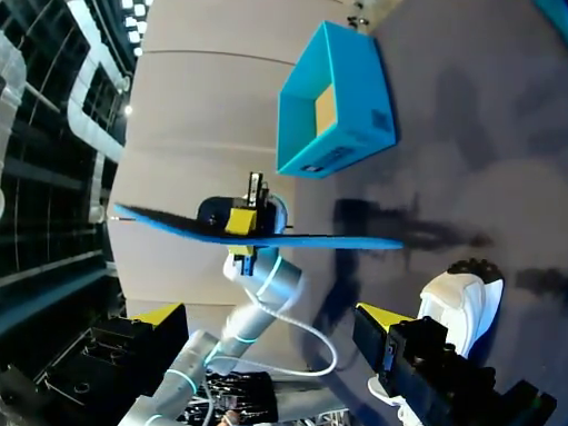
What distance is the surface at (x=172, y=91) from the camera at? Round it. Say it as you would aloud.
One hundred fifty-three centimetres

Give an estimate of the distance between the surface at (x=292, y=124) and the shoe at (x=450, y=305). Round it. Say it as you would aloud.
Sixty-nine centimetres

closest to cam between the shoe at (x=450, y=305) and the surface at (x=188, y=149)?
The shoe at (x=450, y=305)

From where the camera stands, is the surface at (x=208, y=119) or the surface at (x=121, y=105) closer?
The surface at (x=208, y=119)

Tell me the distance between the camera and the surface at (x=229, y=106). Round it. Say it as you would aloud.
One hundred seventy centimetres

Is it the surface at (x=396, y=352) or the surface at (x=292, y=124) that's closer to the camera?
The surface at (x=396, y=352)

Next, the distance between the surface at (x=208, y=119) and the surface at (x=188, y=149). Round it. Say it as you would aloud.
Twenty-nine centimetres

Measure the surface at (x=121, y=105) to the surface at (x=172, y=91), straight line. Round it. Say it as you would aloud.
Four hundred eighty-seven centimetres

